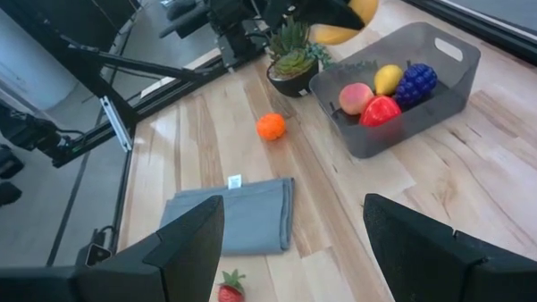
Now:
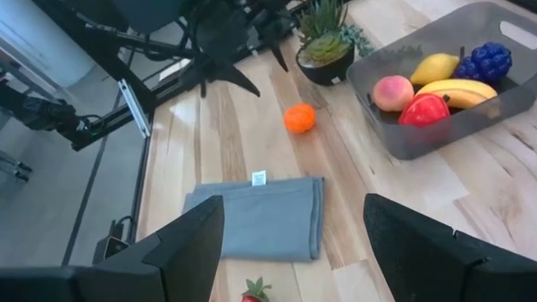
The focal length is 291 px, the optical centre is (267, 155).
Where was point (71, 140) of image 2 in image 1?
[52, 157]
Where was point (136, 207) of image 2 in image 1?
[117, 217]
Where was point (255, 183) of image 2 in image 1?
[231, 187]
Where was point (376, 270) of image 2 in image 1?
[339, 255]
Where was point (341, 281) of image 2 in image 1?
[309, 267]
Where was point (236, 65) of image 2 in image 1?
[214, 81]
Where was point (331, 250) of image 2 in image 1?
[299, 241]
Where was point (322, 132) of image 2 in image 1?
[291, 138]
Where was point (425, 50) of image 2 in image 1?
[380, 63]
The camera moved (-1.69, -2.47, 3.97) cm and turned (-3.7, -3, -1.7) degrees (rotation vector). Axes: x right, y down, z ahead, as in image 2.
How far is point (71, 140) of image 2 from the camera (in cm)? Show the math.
Match in image 1: (52, 157)
Lens distortion: small
With the camera's turn undone = (52, 157) rotated by (3.7, 3, 1.7) degrees = (75, 133)
Shift in y = 133 - 140 = -7 px, too small to triangulate
Depth ≈ 80.4 cm
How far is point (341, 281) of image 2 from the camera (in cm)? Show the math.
Match in image 1: (309, 267)
Lens distortion: small
With the camera's turn undone = (309, 267) rotated by (3.7, 3, 1.7) degrees = (321, 248)
Shift in y = 248 - 281 = -33 px
Pixels from centre = 248 - 155 = 93 px
Depth = (focal length * move down - pixels from centre * move ahead) / shift = (291 * (-2.47) - 93 * 3.97) / (-33) = (-718.77 - 369.21) / (-33) = -1087.98 / (-33) = 33.0 cm
